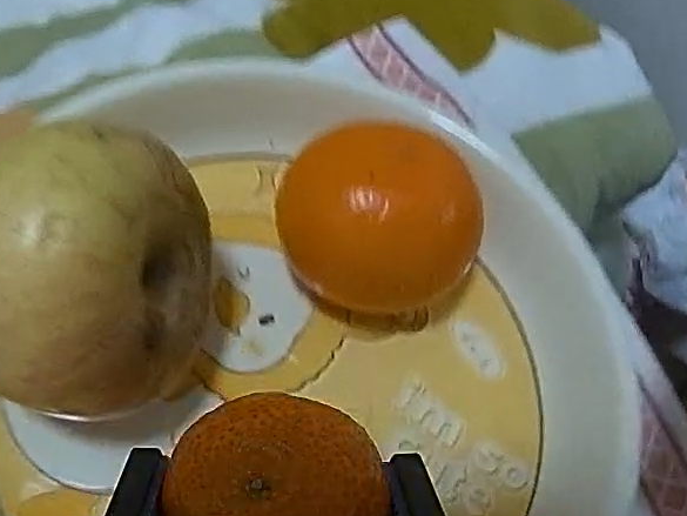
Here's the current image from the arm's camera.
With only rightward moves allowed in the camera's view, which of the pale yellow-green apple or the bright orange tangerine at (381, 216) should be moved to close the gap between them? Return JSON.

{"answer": "the pale yellow-green apple"}

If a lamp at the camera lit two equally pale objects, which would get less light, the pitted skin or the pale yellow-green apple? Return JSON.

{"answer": "the pale yellow-green apple"}

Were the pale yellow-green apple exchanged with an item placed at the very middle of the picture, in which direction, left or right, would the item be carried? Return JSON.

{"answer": "left"}

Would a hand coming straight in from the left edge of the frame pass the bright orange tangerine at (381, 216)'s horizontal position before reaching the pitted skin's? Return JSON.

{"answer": "no"}

